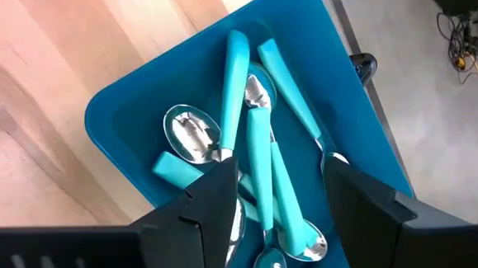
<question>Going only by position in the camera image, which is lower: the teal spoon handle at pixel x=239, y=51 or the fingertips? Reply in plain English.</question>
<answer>In the camera image, the fingertips appear lower than the teal spoon handle at pixel x=239, y=51.</answer>
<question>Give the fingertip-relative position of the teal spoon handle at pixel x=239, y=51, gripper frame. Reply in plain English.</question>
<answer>Approximately 0.030m left, 0.035m up and 0.133m forward.</answer>
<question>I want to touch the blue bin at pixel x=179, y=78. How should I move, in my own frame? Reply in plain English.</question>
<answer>About 0.077m left, 0.015m up and 0.121m forward.</answer>
